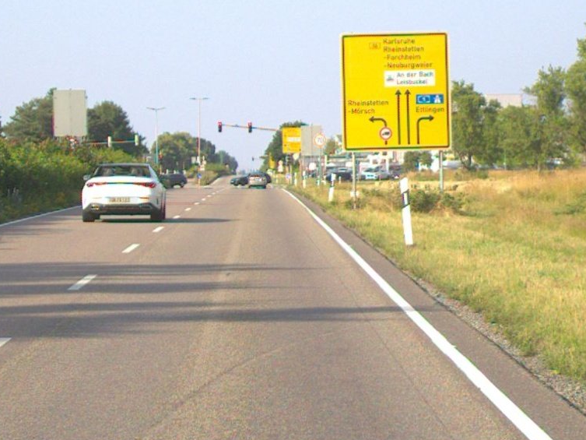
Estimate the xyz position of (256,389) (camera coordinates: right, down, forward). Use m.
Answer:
(-0.24, 1.09, 17.31)

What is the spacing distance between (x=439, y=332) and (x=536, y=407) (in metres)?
6.88

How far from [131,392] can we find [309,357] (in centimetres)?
331

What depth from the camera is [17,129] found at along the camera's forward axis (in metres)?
72.2

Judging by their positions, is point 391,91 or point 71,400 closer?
point 71,400

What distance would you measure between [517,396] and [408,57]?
57296 millimetres

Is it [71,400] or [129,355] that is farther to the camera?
[129,355]

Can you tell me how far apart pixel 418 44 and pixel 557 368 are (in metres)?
54.5

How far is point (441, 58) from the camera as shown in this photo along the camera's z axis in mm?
73799

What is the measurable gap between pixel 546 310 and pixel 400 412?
10.7 meters

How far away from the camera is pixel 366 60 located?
73.8 meters

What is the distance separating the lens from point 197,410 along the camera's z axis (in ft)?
51.8

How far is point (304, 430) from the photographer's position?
14.6 meters

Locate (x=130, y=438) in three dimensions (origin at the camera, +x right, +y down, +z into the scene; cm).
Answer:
(-87, 116, 1433)

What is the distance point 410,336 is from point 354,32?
51.6 meters

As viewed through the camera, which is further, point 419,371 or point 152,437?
point 419,371

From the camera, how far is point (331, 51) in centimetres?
7394

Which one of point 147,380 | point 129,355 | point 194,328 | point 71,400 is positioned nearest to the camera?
point 71,400

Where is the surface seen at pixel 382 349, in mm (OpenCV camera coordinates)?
(699, 1001, 20850)

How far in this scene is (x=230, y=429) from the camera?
1475 cm

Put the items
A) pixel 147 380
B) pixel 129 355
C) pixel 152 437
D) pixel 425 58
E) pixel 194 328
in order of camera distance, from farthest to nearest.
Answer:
1. pixel 425 58
2. pixel 194 328
3. pixel 129 355
4. pixel 147 380
5. pixel 152 437

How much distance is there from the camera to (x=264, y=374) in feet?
60.5

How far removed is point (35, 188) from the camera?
6761 centimetres
